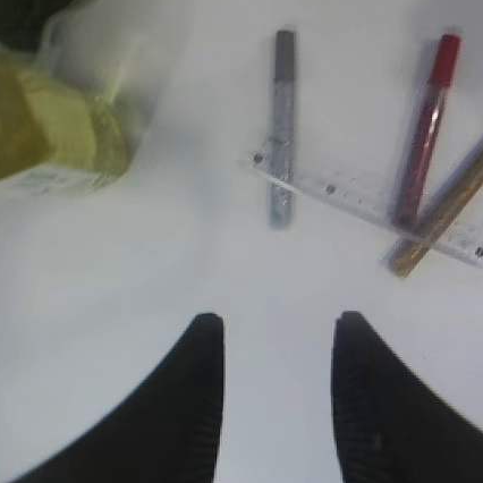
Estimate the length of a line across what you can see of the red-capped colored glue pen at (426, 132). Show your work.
Physical size ~ 12.5 cm
Edge pixels: (403, 227), (451, 34)
Apparent size = sqrt((451 - 403)**2 + (227 - 34)**2) = 199 px
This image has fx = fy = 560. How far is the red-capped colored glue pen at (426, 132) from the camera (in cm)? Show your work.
Distance = focal length * physical size / apparent size = 560 * 12.5 / 199 = 35.2 cm
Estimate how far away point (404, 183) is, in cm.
36.2
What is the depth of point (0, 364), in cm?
38.4
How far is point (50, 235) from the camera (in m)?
0.380
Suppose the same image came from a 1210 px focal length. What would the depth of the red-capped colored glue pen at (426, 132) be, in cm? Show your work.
Distance = focal length * physical size / apparent size = 1210 * 12.5 / 199 = 76.0 cm
